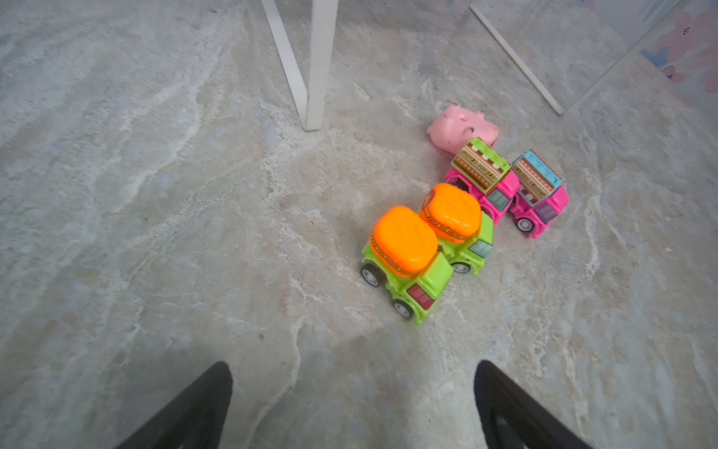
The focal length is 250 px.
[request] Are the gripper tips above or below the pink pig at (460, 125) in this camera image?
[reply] Below
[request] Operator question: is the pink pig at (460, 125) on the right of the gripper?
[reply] Yes
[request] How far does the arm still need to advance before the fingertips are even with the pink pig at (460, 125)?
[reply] Roughly 0.131 metres
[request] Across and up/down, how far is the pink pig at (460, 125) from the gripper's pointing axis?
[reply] Right 0.079 metres; up 0.069 metres
